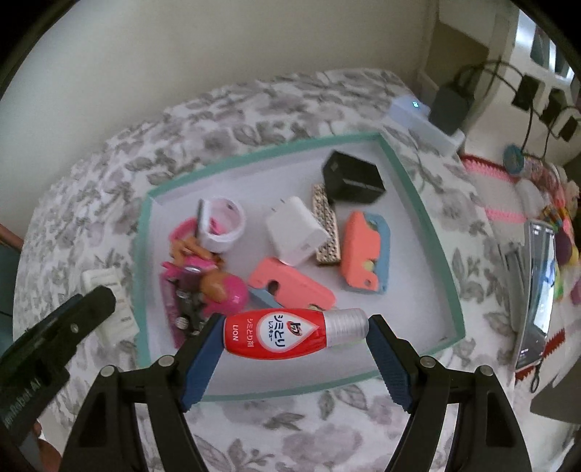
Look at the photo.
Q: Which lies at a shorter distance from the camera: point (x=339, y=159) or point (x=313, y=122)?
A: Closer: point (x=339, y=159)
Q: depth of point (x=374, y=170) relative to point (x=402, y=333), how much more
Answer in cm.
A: Around 2.8 centimeters deeper.
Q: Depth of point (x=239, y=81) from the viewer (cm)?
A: It's roughly 34.5 centimeters from the lens.
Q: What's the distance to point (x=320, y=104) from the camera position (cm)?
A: About 28.3 centimeters.
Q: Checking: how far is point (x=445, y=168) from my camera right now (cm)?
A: About 22.7 centimeters from the camera.
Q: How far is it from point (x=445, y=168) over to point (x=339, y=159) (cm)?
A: I'd say 16.4 centimeters.
